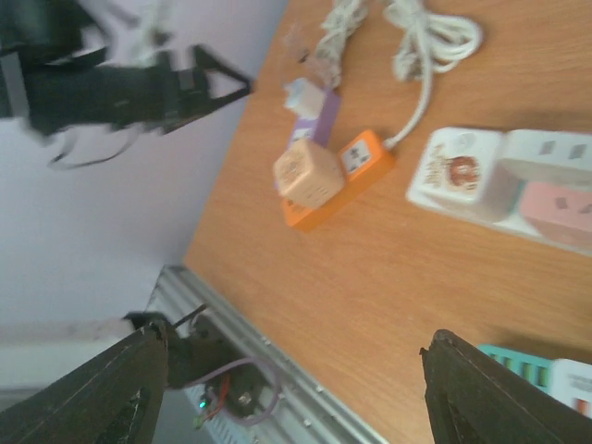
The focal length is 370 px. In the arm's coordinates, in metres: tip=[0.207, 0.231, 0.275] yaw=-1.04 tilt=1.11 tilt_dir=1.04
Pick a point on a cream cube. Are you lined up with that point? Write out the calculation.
Cream cube: pixel (307, 171)
Going straight down, the gripper lands at: (536, 376)
Error right in the picture ≈ -0.153 m
Error up in the picture ≈ 0.205 m
Picture right, in the arm's axes = (cos(yaw), sin(yaw)) = (cos(-1.04), sin(-1.04)) = (0.506, -0.862)
Picture up, in the arm's axes = (-sin(yaw), cos(yaw)) = (0.862, 0.506)
Move = error right * picture right + error up * picture up = -0.153 * (0.506, -0.862) + 0.205 * (0.862, 0.506) = (0.099, 0.236) m
Target = tip + move = (0.207, 0.231) + (0.099, 0.236) = (0.306, 0.467) m
Length of the move = sqrt(0.099^2 + 0.236^2) = 0.256 m
Lined up (within 0.02 m)? 0.256 >= 0.02, so no
